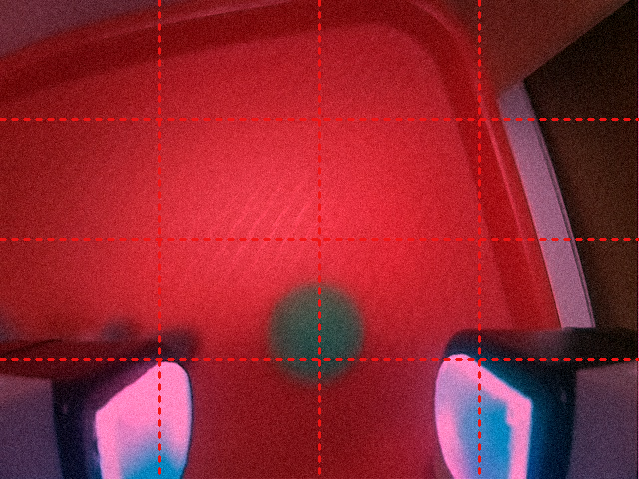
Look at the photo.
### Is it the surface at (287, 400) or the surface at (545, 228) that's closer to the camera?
surface at (287, 400)

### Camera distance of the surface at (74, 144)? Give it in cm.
17.7

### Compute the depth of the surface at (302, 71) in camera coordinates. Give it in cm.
19.1

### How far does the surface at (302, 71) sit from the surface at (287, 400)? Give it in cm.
18.5

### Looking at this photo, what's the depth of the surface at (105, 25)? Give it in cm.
17.0

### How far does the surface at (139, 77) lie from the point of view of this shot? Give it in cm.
18.2

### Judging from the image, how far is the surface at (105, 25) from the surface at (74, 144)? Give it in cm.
6.9

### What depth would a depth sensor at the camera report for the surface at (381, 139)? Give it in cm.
19.2

